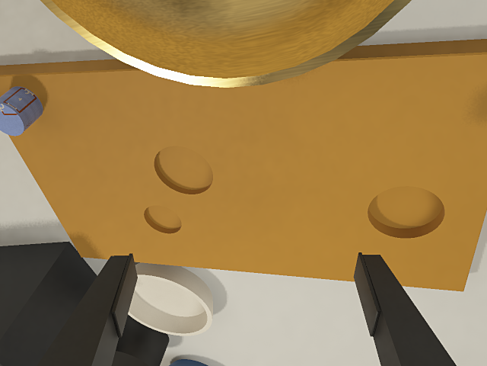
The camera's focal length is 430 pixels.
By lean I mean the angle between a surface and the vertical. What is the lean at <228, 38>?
39 deg

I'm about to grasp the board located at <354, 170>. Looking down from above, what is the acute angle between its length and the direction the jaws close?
9 deg

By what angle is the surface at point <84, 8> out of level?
77 deg

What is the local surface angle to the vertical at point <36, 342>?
0 deg

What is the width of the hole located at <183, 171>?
0.03 meters

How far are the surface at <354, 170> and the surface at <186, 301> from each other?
0.16 meters

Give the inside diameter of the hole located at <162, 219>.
0.02 meters

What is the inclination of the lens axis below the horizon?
47 deg

